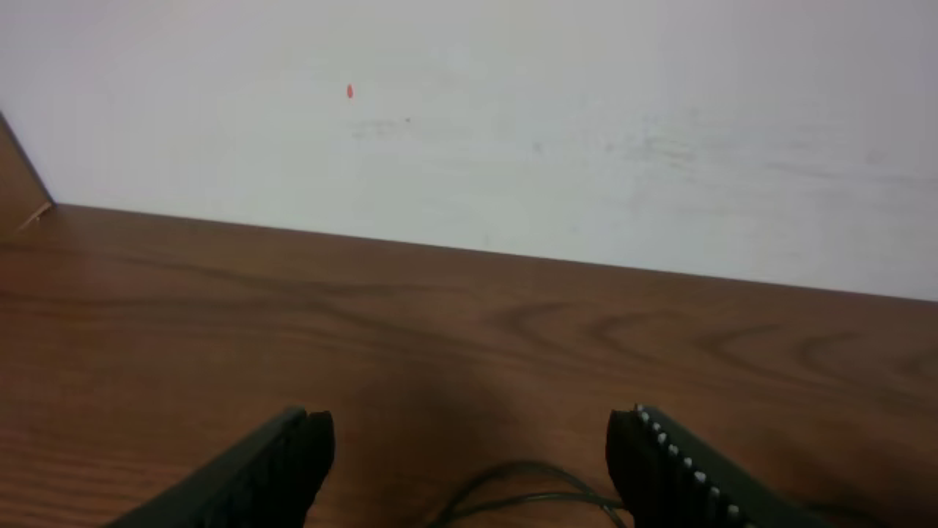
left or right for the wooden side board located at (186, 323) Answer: left
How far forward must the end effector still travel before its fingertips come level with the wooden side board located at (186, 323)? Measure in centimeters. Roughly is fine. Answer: 30
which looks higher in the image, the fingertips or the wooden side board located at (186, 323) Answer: the wooden side board located at (186, 323)
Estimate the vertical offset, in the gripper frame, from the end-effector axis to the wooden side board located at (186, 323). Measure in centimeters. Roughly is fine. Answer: down 17
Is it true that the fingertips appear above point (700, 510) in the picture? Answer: yes
